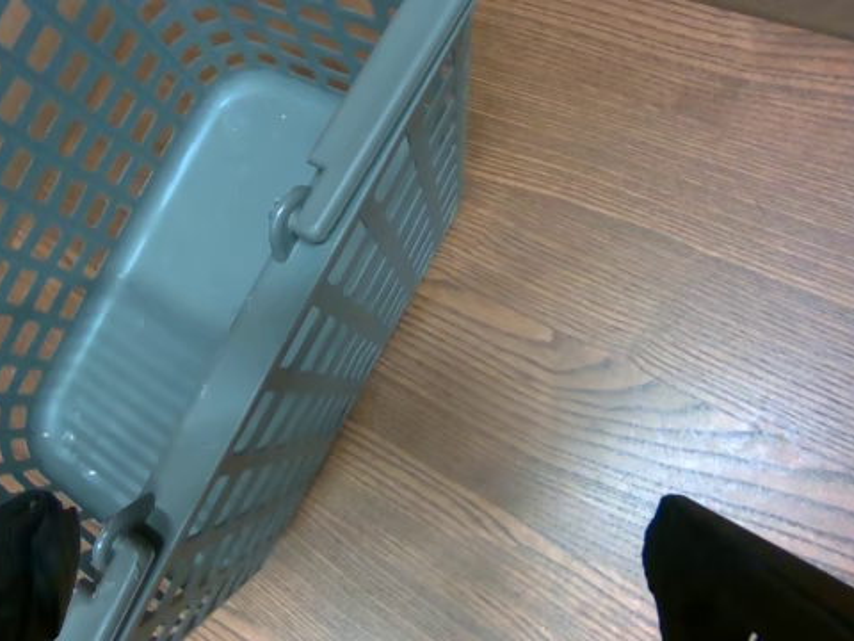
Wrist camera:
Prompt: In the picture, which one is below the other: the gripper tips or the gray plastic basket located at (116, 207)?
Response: The gripper tips

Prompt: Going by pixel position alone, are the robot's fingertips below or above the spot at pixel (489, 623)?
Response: Above

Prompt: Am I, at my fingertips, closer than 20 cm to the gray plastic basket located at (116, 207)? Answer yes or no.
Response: No

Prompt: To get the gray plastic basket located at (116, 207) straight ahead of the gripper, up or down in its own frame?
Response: Down

